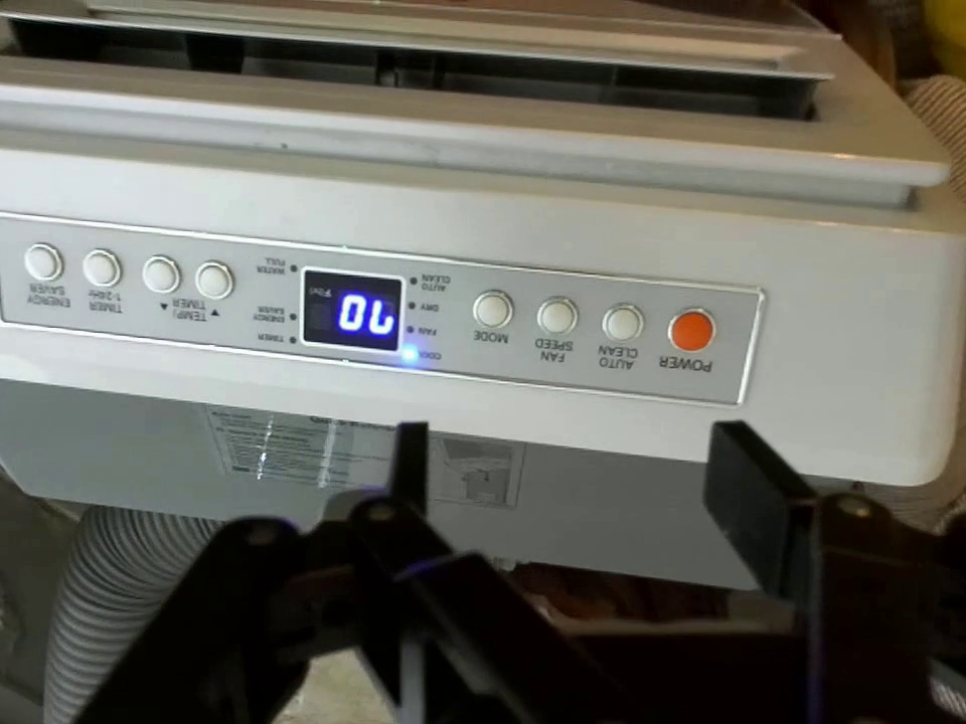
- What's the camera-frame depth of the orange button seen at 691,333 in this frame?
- 29 centimetres, roughly.
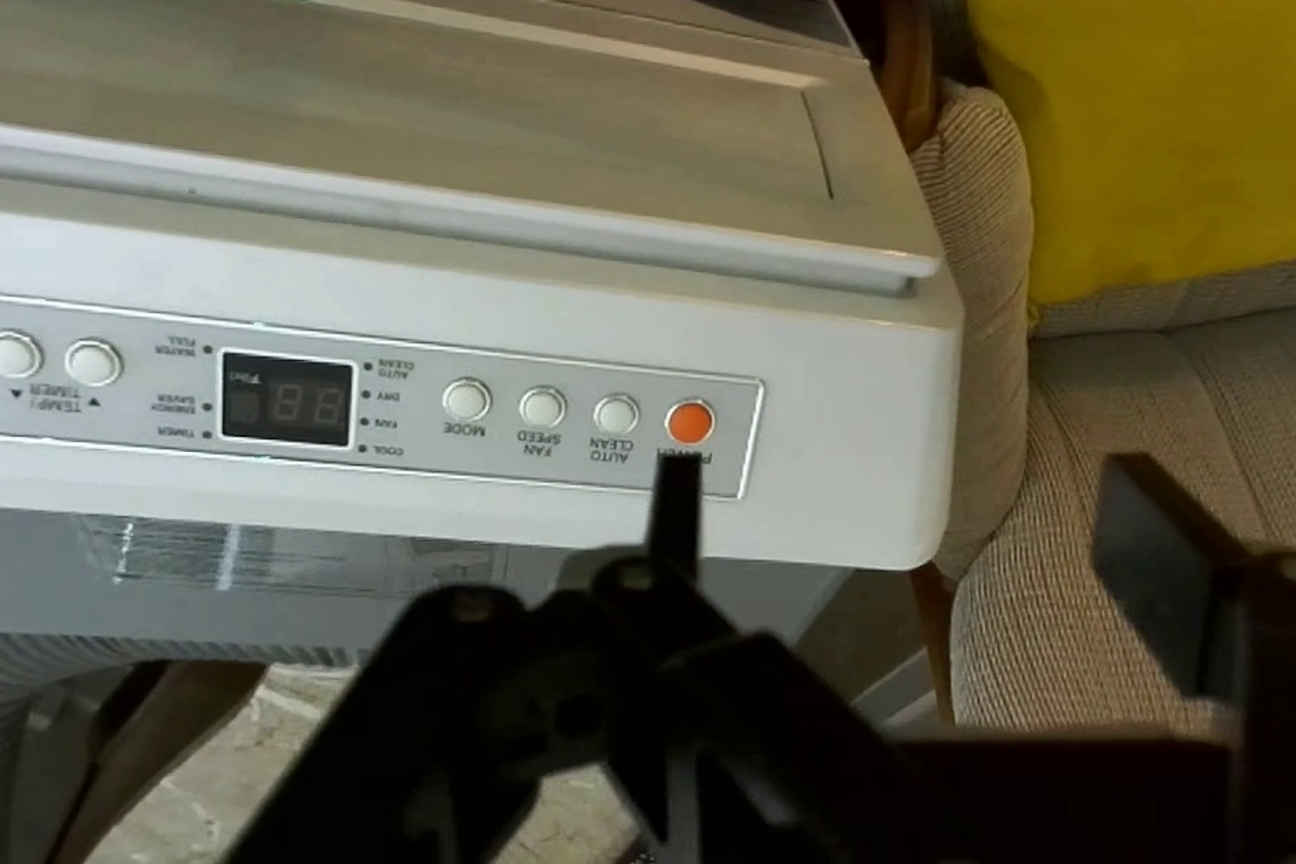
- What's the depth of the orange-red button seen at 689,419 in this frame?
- 36 centimetres, roughly.
